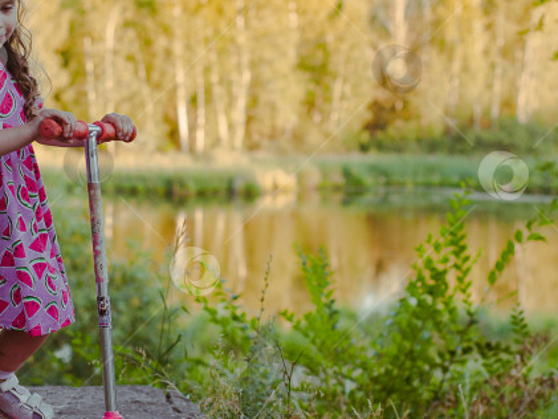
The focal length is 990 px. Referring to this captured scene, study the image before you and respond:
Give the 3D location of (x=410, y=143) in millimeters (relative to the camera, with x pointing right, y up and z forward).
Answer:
(3797, 1901, 28752)

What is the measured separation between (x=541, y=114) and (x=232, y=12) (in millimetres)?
10367

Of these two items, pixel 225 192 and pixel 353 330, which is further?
pixel 225 192

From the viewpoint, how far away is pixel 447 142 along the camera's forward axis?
29761 mm

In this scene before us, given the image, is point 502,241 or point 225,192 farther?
point 225,192

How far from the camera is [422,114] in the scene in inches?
1245

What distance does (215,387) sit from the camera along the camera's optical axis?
3.69 metres

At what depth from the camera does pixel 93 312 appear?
6.72 metres

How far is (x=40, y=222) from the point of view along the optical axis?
2636 mm

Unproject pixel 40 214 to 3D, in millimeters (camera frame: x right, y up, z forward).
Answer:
(-638, -12, 2652)

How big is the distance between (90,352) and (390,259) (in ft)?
33.8

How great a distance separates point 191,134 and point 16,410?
30.1m

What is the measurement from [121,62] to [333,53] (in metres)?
7.11

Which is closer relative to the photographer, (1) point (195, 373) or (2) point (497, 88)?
(1) point (195, 373)

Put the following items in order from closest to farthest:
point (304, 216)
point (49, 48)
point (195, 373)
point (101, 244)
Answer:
point (101, 244) < point (195, 373) < point (304, 216) < point (49, 48)

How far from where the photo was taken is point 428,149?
28.9m

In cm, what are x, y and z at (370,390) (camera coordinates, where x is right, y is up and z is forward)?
(46, -90, 497)

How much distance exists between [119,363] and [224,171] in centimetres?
2029

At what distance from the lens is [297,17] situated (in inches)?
1261

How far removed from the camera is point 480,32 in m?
32.5

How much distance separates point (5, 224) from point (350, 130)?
28.9 meters

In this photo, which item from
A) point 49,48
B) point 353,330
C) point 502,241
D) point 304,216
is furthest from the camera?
point 49,48

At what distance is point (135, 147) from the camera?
27330 mm
